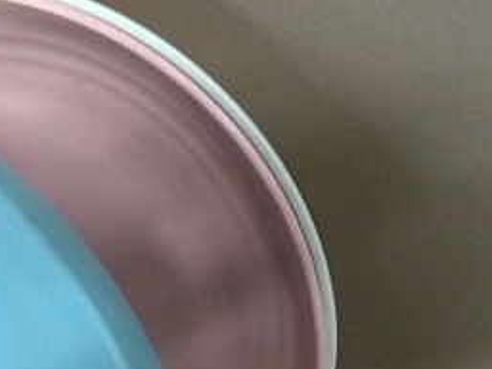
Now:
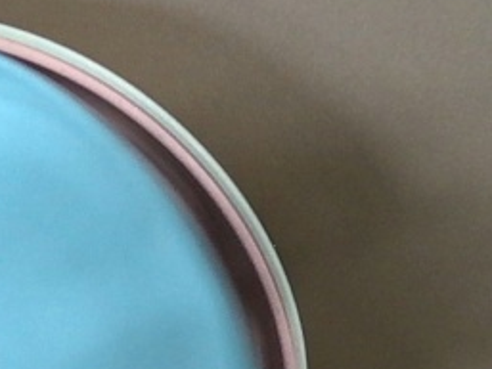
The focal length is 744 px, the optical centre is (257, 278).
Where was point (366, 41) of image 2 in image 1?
[386, 15]
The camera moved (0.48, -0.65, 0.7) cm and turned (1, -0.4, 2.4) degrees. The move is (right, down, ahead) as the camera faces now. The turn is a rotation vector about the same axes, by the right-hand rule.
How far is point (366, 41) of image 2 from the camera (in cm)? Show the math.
Same point in image 1: (386, 15)
Lens distortion: small
Without the rotation = (386, 15) rotated by (-1, 0.4, -2.4) degrees = (380, 24)
Disparity in y = 24 − 41 = -17 px
Pixels from centre = 24 − 278 = -254 px
Depth = (focal length × move down − pixels from centre × move ahead) ÷ disparity = (744 × (-0.65) − (-254) × 0.7) ÷ (-17) = (-483.6 − (-177.8)) ÷ (-17) = -305.8 ÷ (-17) = 18.0 cm
